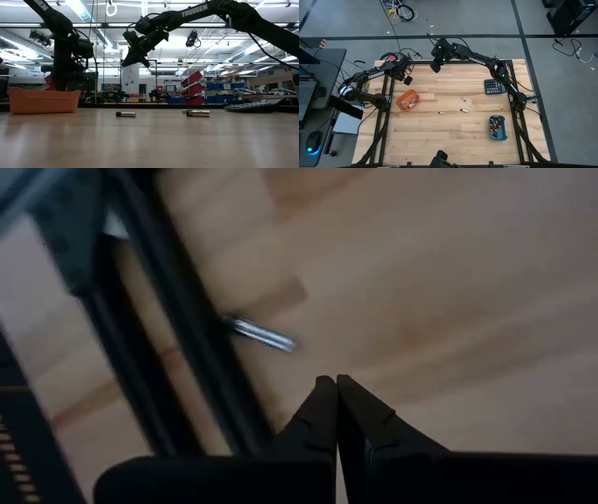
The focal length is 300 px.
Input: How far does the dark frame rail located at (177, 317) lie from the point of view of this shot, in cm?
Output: Around 16.6 cm
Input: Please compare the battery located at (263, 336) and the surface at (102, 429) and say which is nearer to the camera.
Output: The battery located at (263, 336)
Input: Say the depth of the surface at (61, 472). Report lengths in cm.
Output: Around 161.4 cm
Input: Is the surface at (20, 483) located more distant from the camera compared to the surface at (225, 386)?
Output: Yes
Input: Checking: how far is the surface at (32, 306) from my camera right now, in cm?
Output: Around 23.0 cm
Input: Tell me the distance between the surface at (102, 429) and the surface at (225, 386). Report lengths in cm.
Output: Around 13.2 cm
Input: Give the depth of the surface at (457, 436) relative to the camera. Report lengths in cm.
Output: Around 14.9 cm
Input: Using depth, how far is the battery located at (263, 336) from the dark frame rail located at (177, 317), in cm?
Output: Around 4.9 cm
